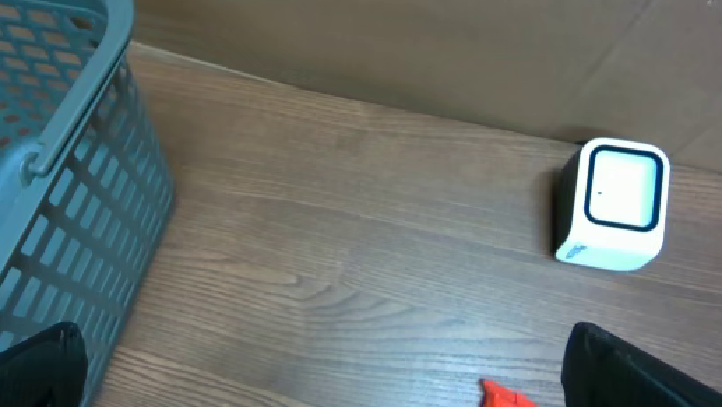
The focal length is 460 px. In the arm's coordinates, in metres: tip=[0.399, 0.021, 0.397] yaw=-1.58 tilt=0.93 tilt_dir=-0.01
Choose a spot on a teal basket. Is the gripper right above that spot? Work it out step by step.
Teal basket: pixel (23, 181)
Spot straight below the gripper: (318, 405)
Gap right in the picture ≈ -0.184 m
Gap up in the picture ≈ 0.118 m
Picture right, in the arm's axes = (cos(yaw), sin(yaw)) = (cos(-1.58), sin(-1.58)) = (-0.009, -1.000)
Picture up, in the arm's axes = (-sin(yaw), cos(yaw)) = (1.000, -0.009)
Move = gap right · picture right + gap up · picture up = -0.184 · (-0.009, -1.000) + 0.118 · (1.000, -0.009) = (0.120, 0.183) m
Goal = tip + move = (0.399, 0.021) + (0.120, 0.183) = (0.519, 0.204) m
Length of the move = √(0.120² + 0.183²) = 0.219 m
Lined up (within 0.02 m)? 0.219 ≥ 0.02, so no
